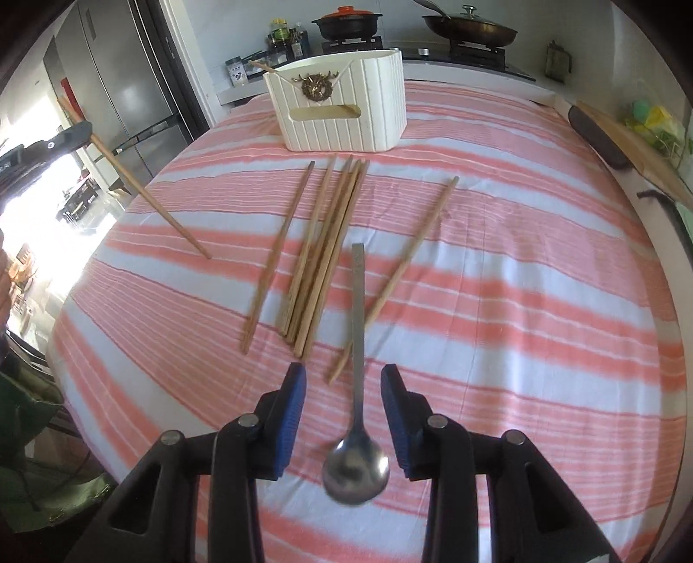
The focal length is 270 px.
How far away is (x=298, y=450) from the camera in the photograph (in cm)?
13.8

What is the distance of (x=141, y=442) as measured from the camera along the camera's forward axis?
145mm

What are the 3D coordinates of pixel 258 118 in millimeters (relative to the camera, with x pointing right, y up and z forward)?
(-184, 400, 466)

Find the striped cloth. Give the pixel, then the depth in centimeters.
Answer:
[520, 303], 16.2 centimeters

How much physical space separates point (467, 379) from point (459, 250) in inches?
4.09

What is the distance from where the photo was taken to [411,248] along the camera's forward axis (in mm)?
204

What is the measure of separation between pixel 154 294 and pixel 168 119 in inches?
38.07

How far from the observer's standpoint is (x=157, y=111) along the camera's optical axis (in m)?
0.658

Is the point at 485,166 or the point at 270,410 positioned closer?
the point at 270,410

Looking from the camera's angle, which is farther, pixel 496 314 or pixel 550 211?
pixel 550 211

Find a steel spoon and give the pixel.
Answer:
(355, 442)

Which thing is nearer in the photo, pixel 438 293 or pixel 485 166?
pixel 438 293

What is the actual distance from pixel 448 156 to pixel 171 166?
0.526m

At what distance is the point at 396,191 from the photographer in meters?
0.245

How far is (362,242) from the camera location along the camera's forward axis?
21.6 centimetres

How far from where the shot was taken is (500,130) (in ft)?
0.983

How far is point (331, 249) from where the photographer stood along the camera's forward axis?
0.702ft

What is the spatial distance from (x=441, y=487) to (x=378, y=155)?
12.87 inches

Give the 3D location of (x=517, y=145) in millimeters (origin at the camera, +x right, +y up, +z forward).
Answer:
(253, 222, 272)
